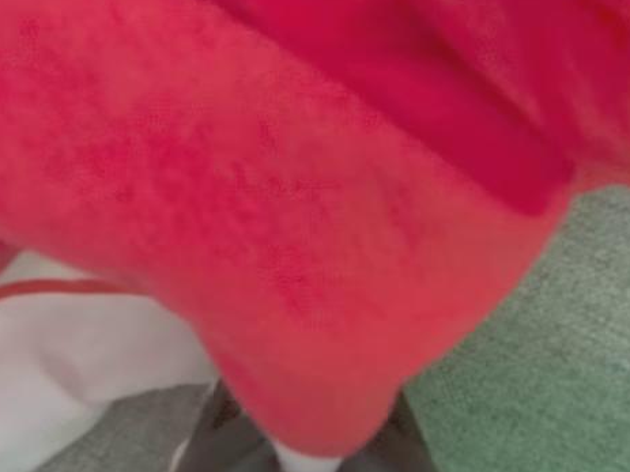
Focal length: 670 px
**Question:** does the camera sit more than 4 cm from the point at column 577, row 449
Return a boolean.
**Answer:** true

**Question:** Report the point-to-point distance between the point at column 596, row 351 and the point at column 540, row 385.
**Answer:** about 0.9 cm

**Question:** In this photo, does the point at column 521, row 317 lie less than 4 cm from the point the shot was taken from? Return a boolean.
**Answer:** false

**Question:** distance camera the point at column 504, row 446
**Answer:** about 9.0 cm

